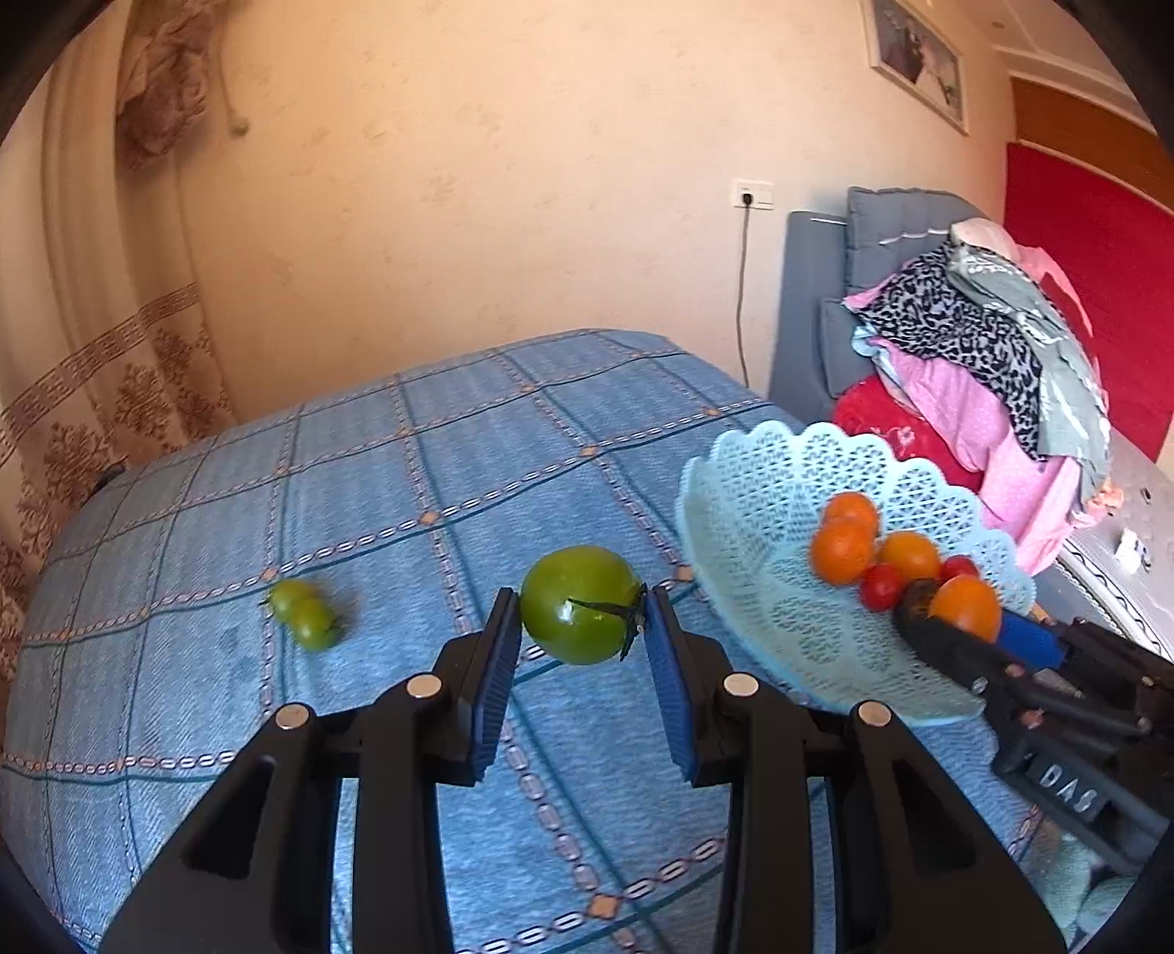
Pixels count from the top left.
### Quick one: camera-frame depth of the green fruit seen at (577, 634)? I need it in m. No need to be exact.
0.11 meters.

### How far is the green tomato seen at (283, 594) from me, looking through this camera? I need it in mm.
217 millimeters.

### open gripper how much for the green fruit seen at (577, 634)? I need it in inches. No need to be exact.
1 inch.

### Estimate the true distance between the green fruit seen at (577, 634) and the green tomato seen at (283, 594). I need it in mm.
206 millimeters.

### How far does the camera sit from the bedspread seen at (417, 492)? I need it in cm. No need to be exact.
32 centimeters.

